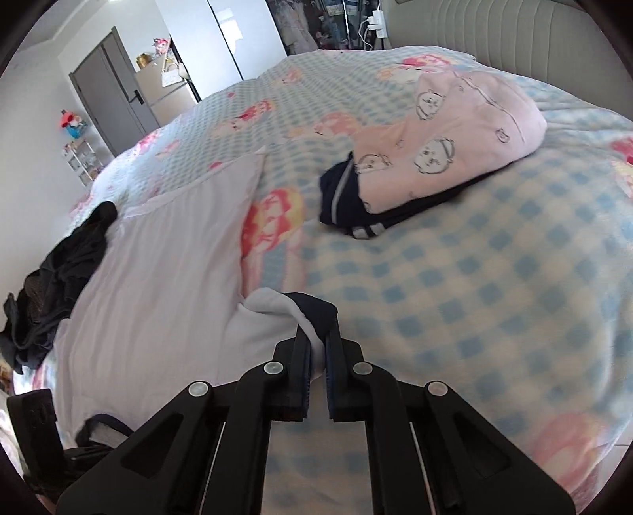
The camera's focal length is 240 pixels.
**Question:** Is the camera closer to the spot at pixel (x=298, y=117) than to the white T-shirt near (x=166, y=261)? (Y/N)
**Answer:** N

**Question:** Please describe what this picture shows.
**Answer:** A black two-jawed gripper holds part of a white garment with dark trim on a bed with a blue-and-white checked cover, where a folded pink garment and a black garment also lie.

**Question:** What depth does the camera see the checked blanket near (x=475, y=297) at in cm? Roughly is fine. Reply in plain English.
**Answer:** 13cm.

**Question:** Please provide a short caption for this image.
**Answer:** Gripper handling clothes on a bed

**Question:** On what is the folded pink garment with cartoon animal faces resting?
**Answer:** The checked bed cover

